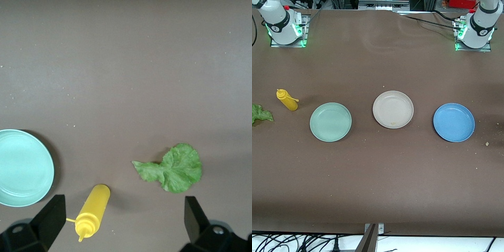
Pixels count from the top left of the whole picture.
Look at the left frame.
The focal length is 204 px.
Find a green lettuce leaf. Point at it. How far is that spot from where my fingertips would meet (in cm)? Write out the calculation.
Where the fingertips would meet: at (127, 200), depth ~ 16.4 cm
Green lettuce leaf: at (173, 168), depth ~ 50.1 cm
Ahead = object depth - fingertip depth = 50.1 - 16.4 = 33.7 cm
Right of the fingertips ~ 9.2 cm
Down from the fingertips ~ 4.3 cm
Straight-line distance = sqrt(ahead**2 + right**2 + down**2) = sqrt(33.7**2 + 9.2**2 + 4.3**2) = 35.2 cm
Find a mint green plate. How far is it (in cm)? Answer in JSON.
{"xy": [13, 168], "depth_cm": 51.6}
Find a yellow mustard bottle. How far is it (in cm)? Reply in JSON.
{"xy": [93, 210], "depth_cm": 40.5}
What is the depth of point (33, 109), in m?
0.499
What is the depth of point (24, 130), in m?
0.507
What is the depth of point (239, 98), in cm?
48.6
